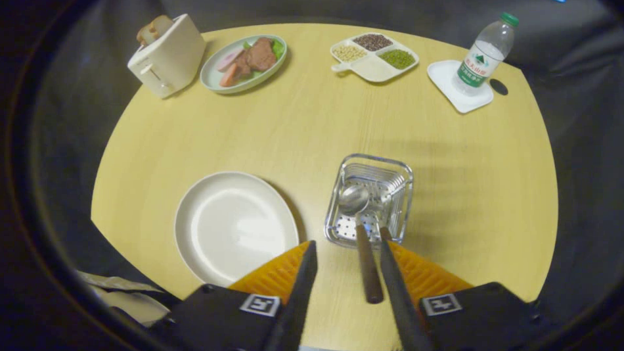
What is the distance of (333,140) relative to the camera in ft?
1.112

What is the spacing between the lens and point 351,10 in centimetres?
43.6

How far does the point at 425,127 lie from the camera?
0.322 m

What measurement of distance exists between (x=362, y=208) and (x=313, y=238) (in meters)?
0.086

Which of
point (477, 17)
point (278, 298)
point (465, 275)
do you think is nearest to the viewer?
point (278, 298)

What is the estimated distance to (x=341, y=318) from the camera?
0.828 ft

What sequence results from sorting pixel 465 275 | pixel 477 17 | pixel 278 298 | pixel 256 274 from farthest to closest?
pixel 477 17 → pixel 465 275 → pixel 256 274 → pixel 278 298

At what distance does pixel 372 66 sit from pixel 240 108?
0.276 m

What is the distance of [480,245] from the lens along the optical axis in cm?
24.7

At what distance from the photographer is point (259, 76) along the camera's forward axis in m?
0.369

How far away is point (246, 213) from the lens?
311 millimetres

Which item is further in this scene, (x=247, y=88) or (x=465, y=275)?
(x=247, y=88)

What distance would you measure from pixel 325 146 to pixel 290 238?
16.8 cm

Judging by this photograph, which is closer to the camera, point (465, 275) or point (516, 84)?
point (465, 275)

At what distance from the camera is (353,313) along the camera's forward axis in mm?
252

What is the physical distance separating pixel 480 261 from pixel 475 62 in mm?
384

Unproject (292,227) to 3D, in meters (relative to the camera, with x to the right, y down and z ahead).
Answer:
(-0.027, 0.078, 0.277)

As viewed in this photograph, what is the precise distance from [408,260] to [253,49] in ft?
1.696

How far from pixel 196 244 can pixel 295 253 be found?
0.265 meters

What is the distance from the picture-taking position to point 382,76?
0.351m

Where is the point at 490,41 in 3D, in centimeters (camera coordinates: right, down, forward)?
(25.7, -23.4, 17.6)

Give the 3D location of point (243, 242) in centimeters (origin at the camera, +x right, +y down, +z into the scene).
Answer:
(-10.7, 11.5, 30.0)

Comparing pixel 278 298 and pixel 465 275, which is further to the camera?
pixel 465 275
